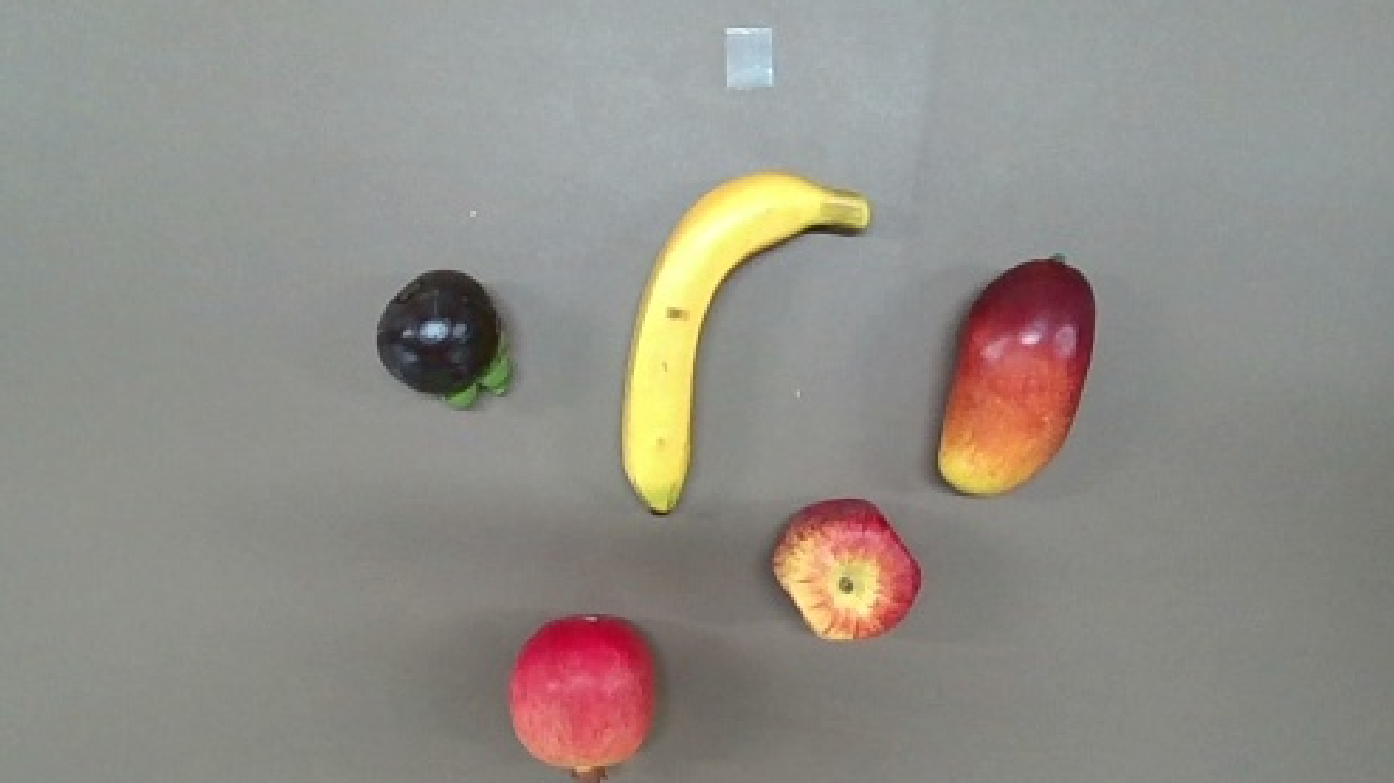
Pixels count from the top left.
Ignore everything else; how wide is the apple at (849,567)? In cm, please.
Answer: 6.1
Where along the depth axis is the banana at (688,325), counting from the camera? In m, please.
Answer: 0.541
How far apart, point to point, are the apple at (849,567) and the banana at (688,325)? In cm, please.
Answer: 14.2
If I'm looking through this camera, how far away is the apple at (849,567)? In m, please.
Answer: 0.528
